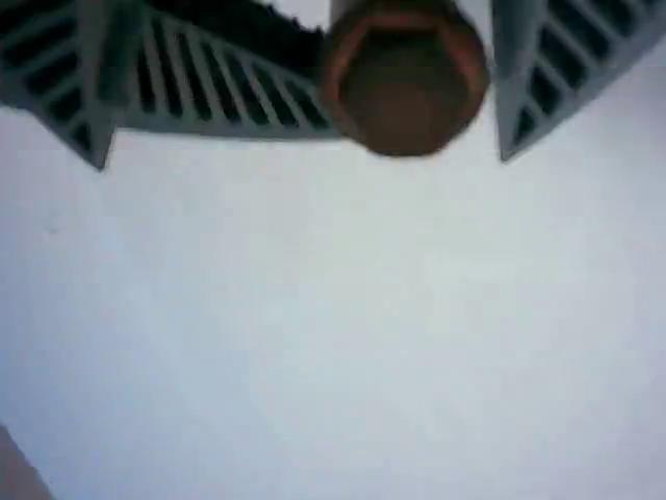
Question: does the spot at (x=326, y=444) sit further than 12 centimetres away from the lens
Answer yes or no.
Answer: Yes.

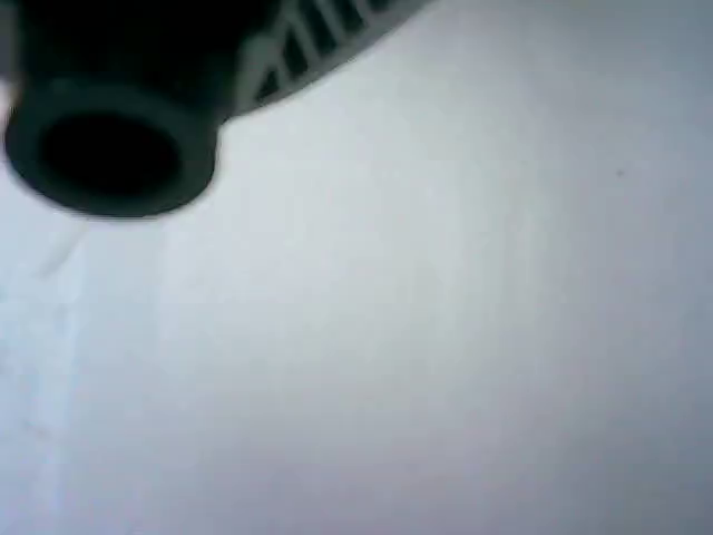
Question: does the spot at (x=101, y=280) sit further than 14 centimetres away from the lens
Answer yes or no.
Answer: Yes.

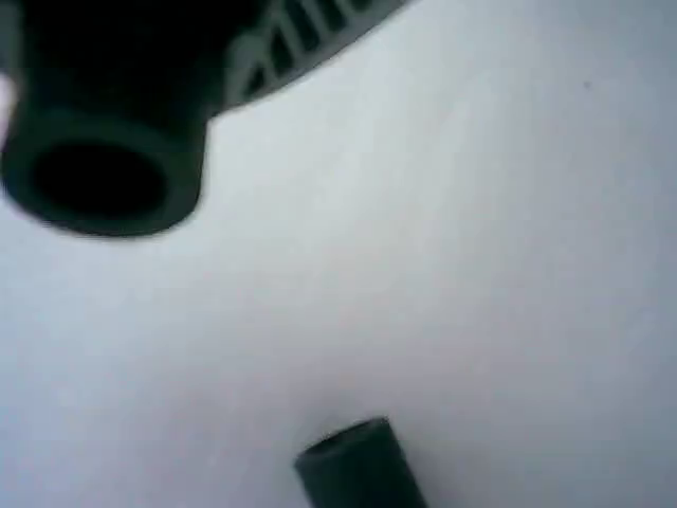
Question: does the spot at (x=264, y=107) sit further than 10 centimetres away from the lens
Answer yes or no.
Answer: Yes.

